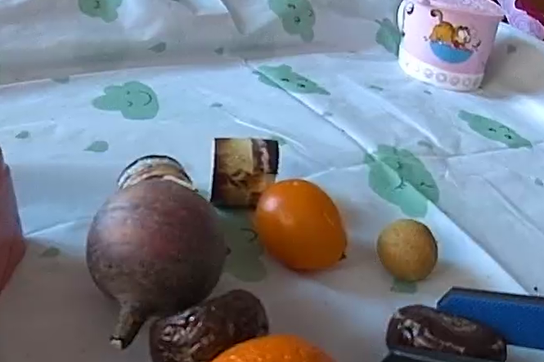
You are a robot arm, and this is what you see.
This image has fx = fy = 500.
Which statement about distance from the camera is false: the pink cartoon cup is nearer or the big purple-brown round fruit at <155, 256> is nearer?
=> The pink cartoon cup is nearer.
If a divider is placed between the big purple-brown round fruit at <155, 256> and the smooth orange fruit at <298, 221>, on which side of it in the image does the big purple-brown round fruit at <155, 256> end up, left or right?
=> Left.
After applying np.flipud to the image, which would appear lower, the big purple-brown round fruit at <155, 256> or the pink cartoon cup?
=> The pink cartoon cup.
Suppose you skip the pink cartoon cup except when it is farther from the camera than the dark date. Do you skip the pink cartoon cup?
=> No.
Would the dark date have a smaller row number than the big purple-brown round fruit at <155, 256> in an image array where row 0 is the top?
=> No.
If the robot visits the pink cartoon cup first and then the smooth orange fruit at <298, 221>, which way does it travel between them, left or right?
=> Left.
